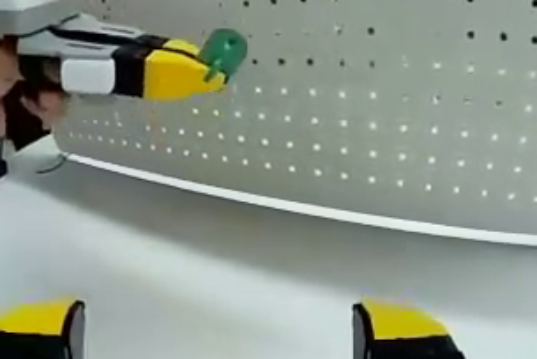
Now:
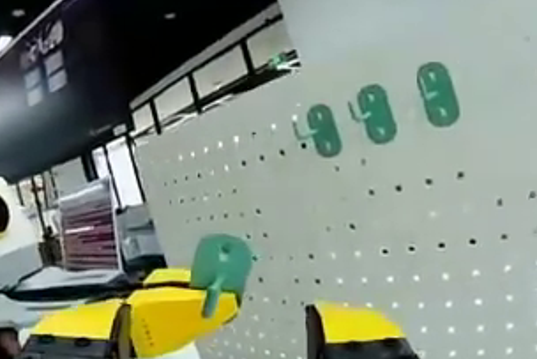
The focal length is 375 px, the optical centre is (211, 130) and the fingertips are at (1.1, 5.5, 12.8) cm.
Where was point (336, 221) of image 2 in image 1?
out of view
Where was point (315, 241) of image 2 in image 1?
[147, 1]
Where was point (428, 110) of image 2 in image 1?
out of view
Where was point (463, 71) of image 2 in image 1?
out of view
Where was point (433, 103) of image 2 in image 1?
out of view
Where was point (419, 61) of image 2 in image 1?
out of view
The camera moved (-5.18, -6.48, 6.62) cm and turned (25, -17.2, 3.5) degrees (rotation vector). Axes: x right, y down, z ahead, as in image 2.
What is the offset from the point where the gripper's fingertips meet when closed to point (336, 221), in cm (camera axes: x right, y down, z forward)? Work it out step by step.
Same point in image 1: out of view, so can't triangulate
Depth ≈ 30.6 cm
Right of the camera ≈ 10.8 cm
Down from the camera ≈ 7.9 cm
From the fingertips = (right, down, depth) − fingertips = (10.8, 7.9, 30.6) − (1.1, 5.5, 12.8) = (9.7, 2.4, 17.8) cm
Between the fingers? no
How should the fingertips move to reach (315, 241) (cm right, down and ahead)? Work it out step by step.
Same point in image 1: (147, 1)
Lens distortion: too large to triangulate
Depth ≈ 32.5 cm
Right of the camera ≈ 9.5 cm
Down from the camera ≈ 10.2 cm
From the fingertips = (right, down, depth) − fingertips = (9.5, 10.2, 32.5) − (1.1, 5.5, 12.8) = (8.4, 4.7, 19.7) cm
Between the fingers? no
